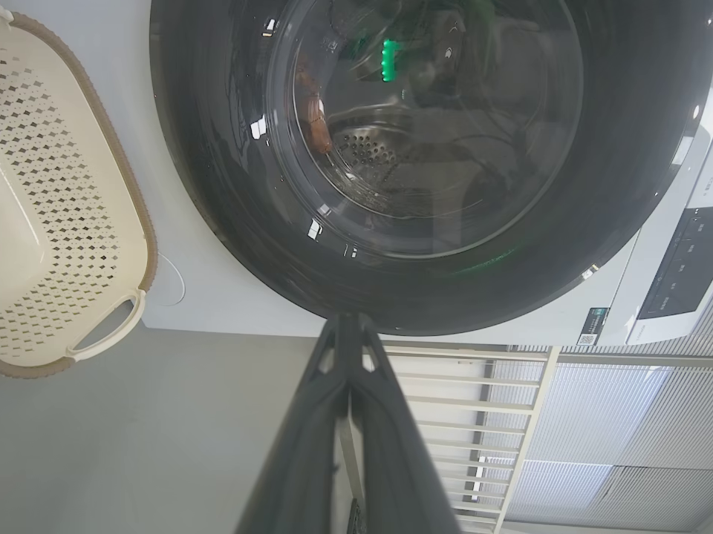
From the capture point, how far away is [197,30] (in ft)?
0.954

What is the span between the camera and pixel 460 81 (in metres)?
0.338

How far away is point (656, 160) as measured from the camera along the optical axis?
0.287m

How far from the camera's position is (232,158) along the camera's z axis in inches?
13.77

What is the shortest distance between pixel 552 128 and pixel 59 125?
1.598 feet

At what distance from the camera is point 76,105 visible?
34.8 centimetres

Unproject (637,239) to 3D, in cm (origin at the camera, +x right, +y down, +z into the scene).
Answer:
(28.4, -2.8, 35.6)

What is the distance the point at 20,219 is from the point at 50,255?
5.0cm

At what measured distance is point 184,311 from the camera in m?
0.528

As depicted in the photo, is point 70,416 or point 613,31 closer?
point 613,31

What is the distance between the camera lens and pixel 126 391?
1.799 ft

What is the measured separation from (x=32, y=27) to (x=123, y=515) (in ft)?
2.076

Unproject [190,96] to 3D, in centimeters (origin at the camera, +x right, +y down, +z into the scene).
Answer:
(-14.9, -15.4, 31.9)

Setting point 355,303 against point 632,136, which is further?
point 355,303

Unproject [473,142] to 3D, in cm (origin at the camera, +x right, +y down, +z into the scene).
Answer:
(11.8, -12.6, 36.0)

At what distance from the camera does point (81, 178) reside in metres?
0.393

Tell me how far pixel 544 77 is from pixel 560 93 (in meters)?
0.020

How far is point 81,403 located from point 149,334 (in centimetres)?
14.5

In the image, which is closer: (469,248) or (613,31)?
(613,31)

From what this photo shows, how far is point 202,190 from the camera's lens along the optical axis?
363 mm

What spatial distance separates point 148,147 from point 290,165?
15.5cm
